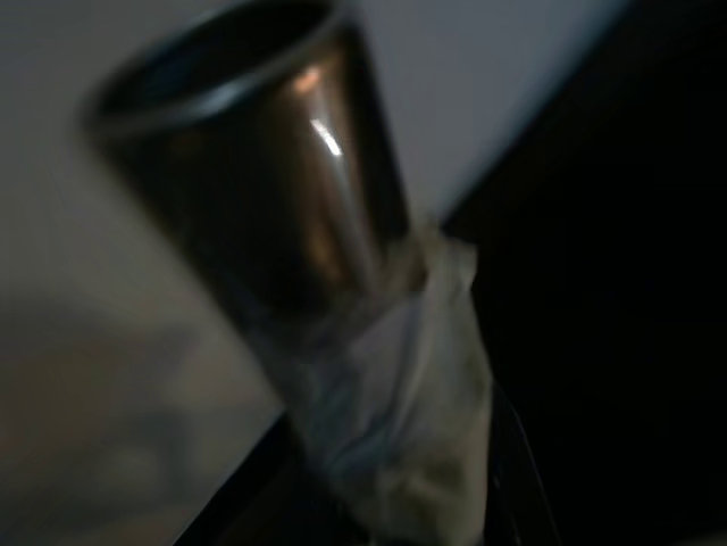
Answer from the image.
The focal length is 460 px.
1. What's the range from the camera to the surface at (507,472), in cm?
around 6.7 cm
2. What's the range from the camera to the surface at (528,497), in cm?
around 6.5 cm
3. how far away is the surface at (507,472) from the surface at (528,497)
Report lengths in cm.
around 0.4 cm
